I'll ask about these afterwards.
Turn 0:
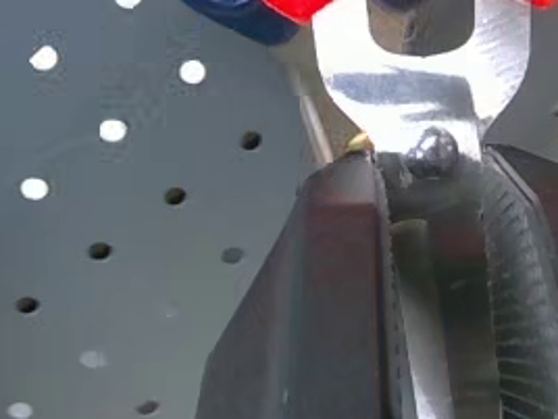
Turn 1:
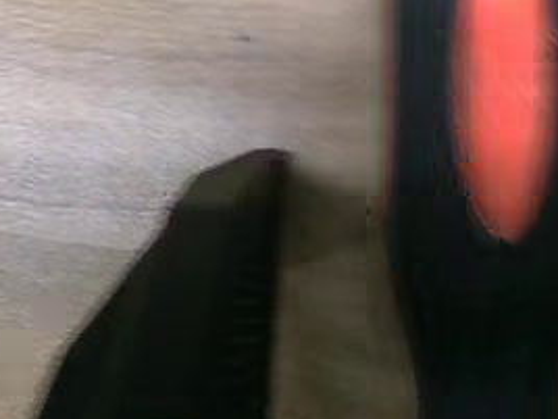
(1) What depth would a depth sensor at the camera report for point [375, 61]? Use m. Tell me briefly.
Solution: Point [375, 61] appears at a camera distance of 0.107 metres.
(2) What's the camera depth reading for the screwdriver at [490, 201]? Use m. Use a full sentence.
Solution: Along the camera's viewing axis, the screwdriver at [490, 201] is 0.085 metres out.
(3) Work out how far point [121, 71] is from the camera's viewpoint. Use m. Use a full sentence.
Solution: From the viewpoint of this photo, point [121, 71] is 0.110 metres away.
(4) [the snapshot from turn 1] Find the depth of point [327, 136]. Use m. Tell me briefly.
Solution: The depth of point [327, 136] is 0.107 metres.
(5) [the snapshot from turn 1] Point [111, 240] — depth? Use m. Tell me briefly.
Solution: The distance from the camera to point [111, 240] is 0.111 metres.
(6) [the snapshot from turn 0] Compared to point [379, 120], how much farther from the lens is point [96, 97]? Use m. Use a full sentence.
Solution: The camera's distance to point [96, 97] is greater than its distance to point [379, 120] by 0.096 metres.
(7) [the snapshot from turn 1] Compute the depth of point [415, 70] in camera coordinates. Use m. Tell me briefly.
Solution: The z-distance from the camera to point [415, 70] is 0.091 metres.
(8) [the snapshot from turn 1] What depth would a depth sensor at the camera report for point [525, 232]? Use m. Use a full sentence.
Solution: Relative to the camera, point [525, 232] sits at a depth of 0.085 metres.
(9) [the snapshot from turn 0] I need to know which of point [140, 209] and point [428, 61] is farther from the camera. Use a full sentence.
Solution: In terms of distance to the camera, between point [140, 209] and point [428, 61] the larger belongs to point [140, 209].
